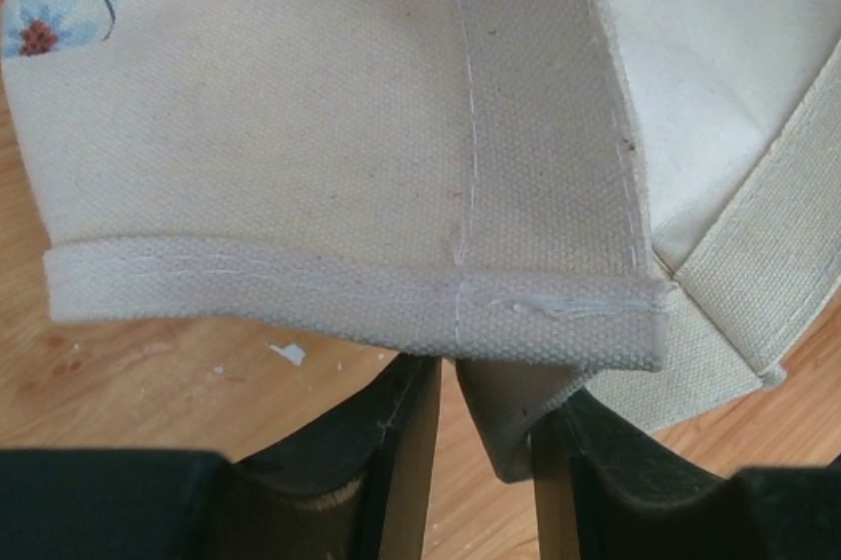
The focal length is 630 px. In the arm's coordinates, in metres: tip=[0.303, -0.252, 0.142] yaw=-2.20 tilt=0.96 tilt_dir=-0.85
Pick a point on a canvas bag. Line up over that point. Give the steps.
Canvas bag: pixel (284, 125)
Spot straight below the gripper: (481, 353)
Gap right in the picture ≈ -0.046 m
Gap up in the picture ≈ 0.042 m
Picture right, in the arm's axes = (cos(yaw), sin(yaw)) = (cos(-2.20), sin(-2.20)) = (-0.589, -0.808)
Picture up, in the arm's axes = (-sin(yaw), cos(yaw)) = (0.808, -0.589)
Move = gap right × picture right + gap up × picture up = -0.046 × (-0.589, -0.808) + 0.042 × (0.808, -0.589) = (0.061, 0.012) m
New position = tip + move = (0.303, -0.252) + (0.061, 0.012) = (0.364, -0.240) m
Distance to move = √(0.061² + 0.012²) = 0.062 m
Lined up to begin with (within 0.02 m)? 0.062 ≥ 0.02, so no
